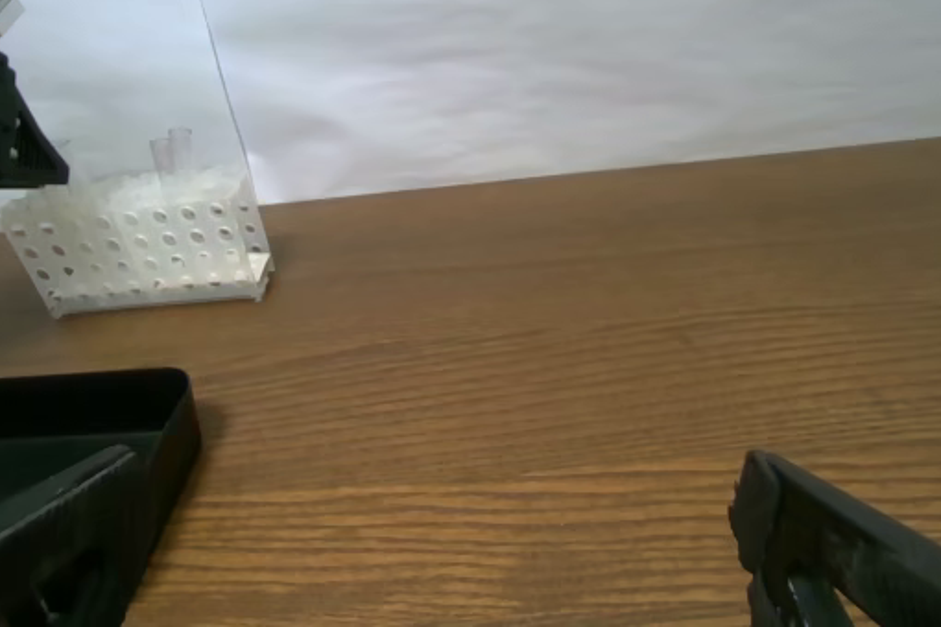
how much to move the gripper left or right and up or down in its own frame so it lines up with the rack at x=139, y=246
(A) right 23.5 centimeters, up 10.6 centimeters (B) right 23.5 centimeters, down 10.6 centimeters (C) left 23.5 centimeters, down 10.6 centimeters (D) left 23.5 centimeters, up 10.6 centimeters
(C) left 23.5 centimeters, down 10.6 centimeters
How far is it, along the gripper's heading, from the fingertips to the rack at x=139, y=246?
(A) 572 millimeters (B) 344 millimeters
(B) 344 millimeters
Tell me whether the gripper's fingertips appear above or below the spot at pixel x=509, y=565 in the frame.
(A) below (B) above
(B) above
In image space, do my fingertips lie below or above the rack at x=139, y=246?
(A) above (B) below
(B) below
